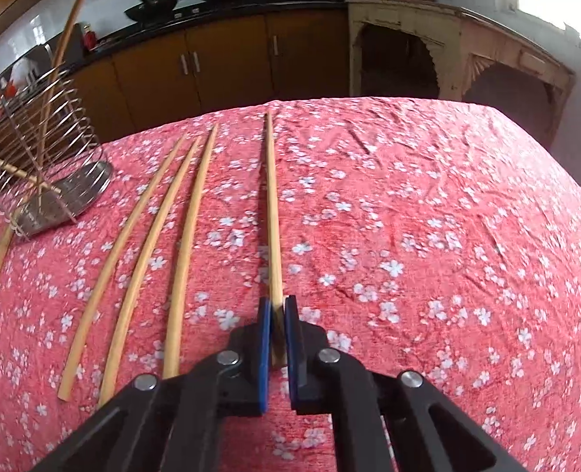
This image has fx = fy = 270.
For the log: distance between point column 372, row 327 and point column 346, row 77 (metres)? Leave out the unit.

1.457

In this image, which is closer: point column 346, row 77 or point column 174, row 175?

point column 174, row 175

Tell me the distance from the viewpoint to point column 372, row 327. Report lengths in metres. Leave out the unit.

0.122

What distance is point column 248, row 351 from the camera at (metres)? Leave out the unit.

0.080

Would you say point column 175, row 67 is behind point column 122, row 273, depth-wise, from the camera's view?

yes

What depth would a depth sensor at the camera report for point column 215, row 35 (metres)? Leave out the unit.

0.933

How far would I have to move to get from point column 122, row 273 to point column 248, row 351 in a straight line (metres)? Leave out the unit.

0.120

